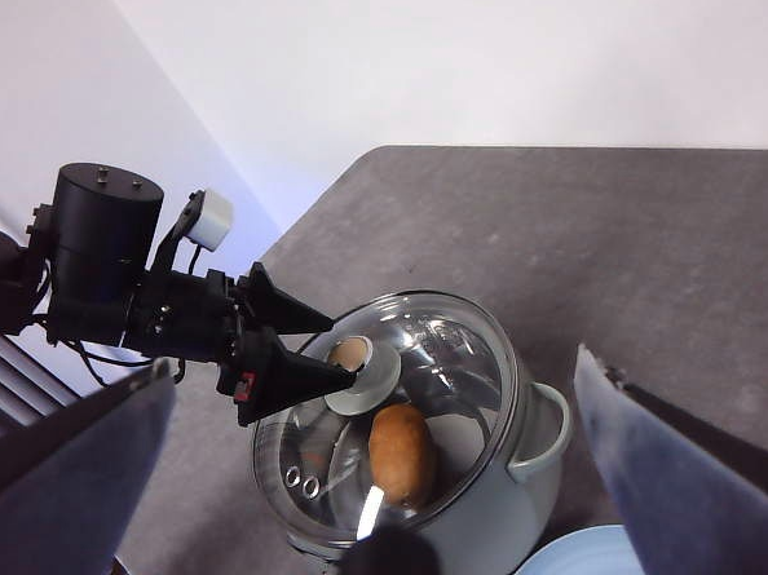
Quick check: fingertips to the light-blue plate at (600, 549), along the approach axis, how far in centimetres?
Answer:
22
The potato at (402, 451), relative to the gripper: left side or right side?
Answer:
right
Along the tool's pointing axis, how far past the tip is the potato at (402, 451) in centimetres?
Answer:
27
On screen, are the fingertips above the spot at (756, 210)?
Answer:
no
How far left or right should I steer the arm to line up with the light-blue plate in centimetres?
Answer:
right by 17
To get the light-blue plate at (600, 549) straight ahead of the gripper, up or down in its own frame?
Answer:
down
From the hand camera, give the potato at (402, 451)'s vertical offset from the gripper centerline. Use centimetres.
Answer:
down by 24
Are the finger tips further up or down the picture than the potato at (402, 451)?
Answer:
up
